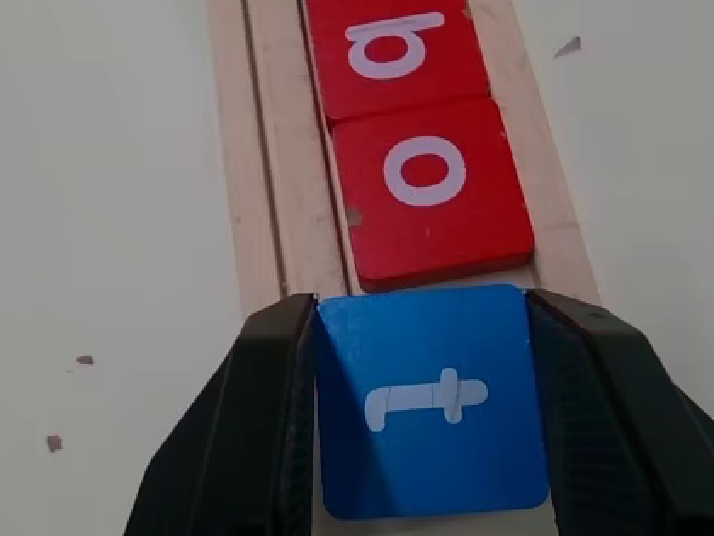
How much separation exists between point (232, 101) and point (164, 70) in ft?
0.06

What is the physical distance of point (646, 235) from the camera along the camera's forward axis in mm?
120

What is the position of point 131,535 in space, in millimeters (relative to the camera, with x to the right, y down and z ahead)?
(-21, 24, 61)

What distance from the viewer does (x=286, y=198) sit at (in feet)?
0.40

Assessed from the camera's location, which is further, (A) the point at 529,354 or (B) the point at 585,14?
(B) the point at 585,14

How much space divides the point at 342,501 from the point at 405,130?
0.199 ft

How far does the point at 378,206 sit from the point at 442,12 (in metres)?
0.04

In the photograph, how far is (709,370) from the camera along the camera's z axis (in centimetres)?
11.3

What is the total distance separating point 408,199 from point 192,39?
61 mm

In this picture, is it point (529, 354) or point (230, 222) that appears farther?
point (230, 222)

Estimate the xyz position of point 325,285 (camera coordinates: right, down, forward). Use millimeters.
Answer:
(-6, 3, 118)

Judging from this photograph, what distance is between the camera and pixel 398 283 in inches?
4.36

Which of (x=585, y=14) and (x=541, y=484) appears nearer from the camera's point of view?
(x=541, y=484)

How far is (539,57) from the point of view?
131 mm

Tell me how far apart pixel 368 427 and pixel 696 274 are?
66 millimetres

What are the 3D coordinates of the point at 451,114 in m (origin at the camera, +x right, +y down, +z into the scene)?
(0.016, -0.026, 0.116)

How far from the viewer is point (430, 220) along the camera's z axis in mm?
111

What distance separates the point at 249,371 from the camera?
7.4cm

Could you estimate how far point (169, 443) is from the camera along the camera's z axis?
6.9cm

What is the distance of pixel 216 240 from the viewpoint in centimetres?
12.4
